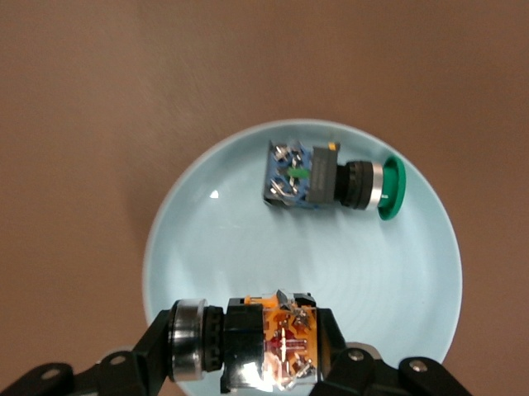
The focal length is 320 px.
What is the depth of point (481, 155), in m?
0.214
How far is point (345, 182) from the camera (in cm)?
18.1
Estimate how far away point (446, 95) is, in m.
0.217
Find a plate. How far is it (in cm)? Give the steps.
Location: (386, 276)
Endpoints: (160, 207), (459, 261)
Size in pixels = sqrt((459 - 160)**2 + (261 - 207)**2) = 304 px
True size ~ 17.9 cm
Distance = focal length * true size / size in pixels = 320 * 17.9 / 304 = 18.8 cm
